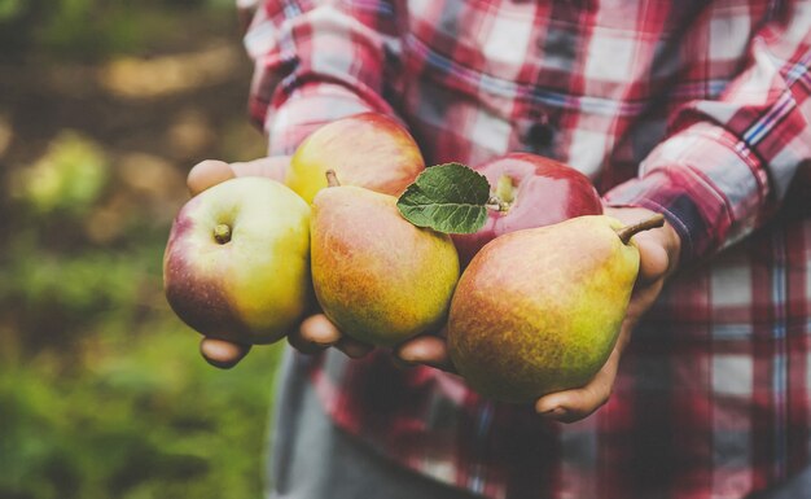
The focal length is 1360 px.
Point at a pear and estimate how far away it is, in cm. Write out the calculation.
Pixel: (543, 306)
Edge pixels: (465, 379), (660, 215)
Span in pixels = √((660 − 465)² + (379 − 215)²) = 255 px
Actual span ≈ 10.5 cm
Depth = focal length × actual span ÷ span in pixels = 1360 × 10.5 ÷ 255 = 56.0 cm
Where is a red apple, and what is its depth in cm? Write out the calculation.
Pixel: (529, 198)
Edge pixels: (451, 236), (587, 176)
Span in pixels = √((587 − 451)² + (236 − 176)²) = 149 px
Actual span ≈ 6.6 cm
Depth = focal length × actual span ÷ span in pixels = 1360 × 6.6 ÷ 149 = 60.2 cm
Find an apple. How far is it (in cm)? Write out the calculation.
Pixel: (240, 261)
Edge pixels: (226, 338), (255, 178)
Span in pixels = √((255 − 226)² + (338 − 178)²) = 163 px
Actual span ≈ 7.3 cm
Depth = focal length × actual span ÷ span in pixels = 1360 × 7.3 ÷ 163 = 60.9 cm
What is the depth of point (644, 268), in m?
0.583
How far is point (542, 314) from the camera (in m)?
0.556
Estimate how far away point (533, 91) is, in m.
0.674
